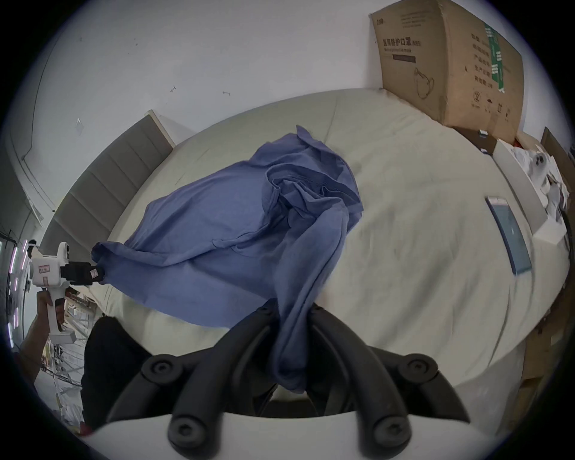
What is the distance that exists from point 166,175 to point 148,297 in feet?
2.033

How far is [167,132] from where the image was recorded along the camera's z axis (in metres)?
0.953

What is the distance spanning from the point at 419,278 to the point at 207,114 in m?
1.303

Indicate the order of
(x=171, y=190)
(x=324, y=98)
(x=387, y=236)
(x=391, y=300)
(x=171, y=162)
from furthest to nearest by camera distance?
(x=171, y=162)
(x=324, y=98)
(x=171, y=190)
(x=387, y=236)
(x=391, y=300)

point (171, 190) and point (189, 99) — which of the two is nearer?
point (171, 190)

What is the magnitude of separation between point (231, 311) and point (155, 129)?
53.67 inches

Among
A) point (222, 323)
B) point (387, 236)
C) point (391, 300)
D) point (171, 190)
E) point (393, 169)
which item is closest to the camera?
point (391, 300)

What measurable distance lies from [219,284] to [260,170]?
9.23 inches

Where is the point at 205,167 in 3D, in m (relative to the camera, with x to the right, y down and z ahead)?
(-0.266, -0.205, 0.488)

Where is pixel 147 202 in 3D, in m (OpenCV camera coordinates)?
(-0.568, -0.114, 0.532)

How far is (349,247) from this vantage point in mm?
207

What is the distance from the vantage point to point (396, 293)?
16.0cm

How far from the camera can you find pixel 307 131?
42.7 cm

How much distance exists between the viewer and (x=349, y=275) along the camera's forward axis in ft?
0.618

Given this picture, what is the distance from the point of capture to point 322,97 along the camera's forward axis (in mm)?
655

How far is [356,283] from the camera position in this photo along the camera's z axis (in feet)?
0.595

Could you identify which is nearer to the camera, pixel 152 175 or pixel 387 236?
pixel 387 236

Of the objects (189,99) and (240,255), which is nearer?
(240,255)

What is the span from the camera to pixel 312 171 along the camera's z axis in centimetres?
22.6

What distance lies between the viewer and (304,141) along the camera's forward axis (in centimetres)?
32.9

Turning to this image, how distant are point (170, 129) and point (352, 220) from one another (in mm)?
1420

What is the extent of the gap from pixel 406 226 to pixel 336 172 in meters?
0.135

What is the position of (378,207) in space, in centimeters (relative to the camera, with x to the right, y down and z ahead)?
(13.6, -3.4, 22.8)
